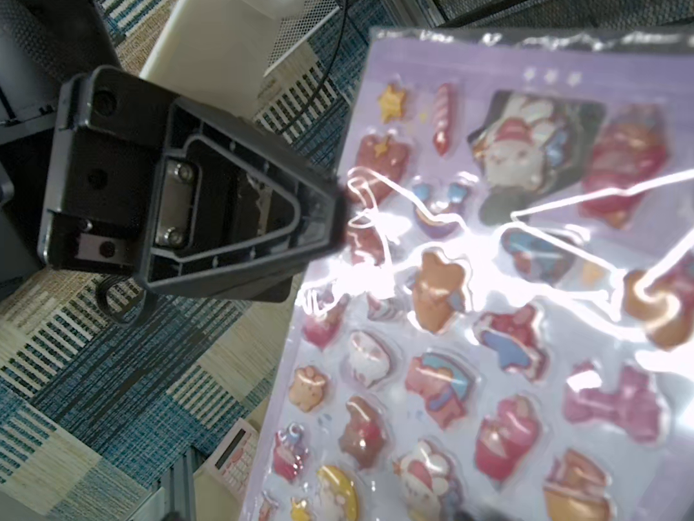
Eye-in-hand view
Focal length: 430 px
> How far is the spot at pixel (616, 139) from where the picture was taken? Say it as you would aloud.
eight centimetres
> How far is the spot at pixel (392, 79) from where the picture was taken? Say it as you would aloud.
eleven centimetres
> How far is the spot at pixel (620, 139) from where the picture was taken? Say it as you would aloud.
eight centimetres
